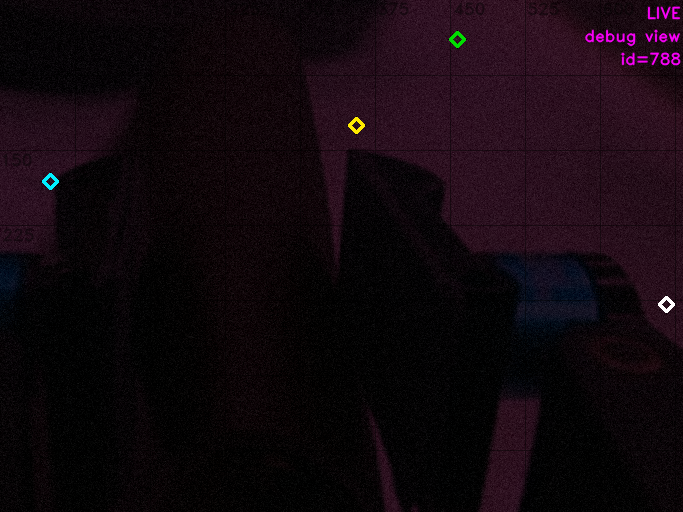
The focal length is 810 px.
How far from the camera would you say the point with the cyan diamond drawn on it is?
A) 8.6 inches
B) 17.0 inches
A
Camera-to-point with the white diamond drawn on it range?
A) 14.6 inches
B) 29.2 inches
A
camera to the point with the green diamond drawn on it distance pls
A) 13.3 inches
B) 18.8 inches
B
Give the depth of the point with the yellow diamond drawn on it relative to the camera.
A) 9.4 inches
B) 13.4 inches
B
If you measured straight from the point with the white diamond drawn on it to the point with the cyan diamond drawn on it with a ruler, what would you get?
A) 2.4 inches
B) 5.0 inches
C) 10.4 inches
C
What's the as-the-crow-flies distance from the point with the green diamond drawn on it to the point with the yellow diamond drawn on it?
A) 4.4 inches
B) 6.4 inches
B
